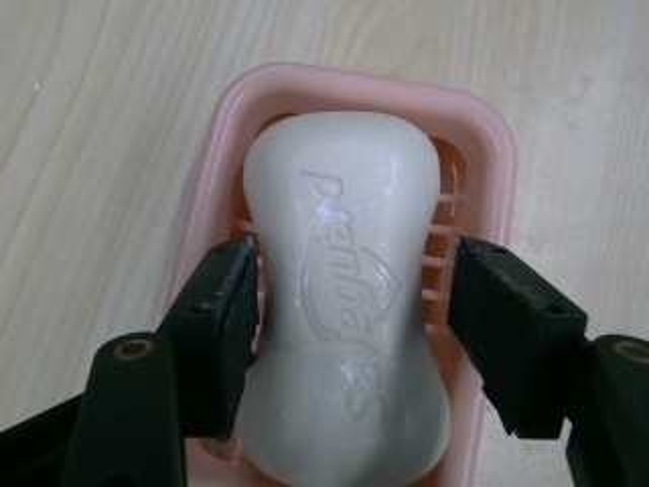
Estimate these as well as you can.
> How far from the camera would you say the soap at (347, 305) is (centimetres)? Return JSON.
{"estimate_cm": 8.3}
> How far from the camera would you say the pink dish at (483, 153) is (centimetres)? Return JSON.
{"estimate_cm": 12.1}
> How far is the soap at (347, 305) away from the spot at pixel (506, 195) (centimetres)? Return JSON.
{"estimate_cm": 6.0}
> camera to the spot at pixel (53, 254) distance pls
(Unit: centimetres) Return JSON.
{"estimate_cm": 15.0}
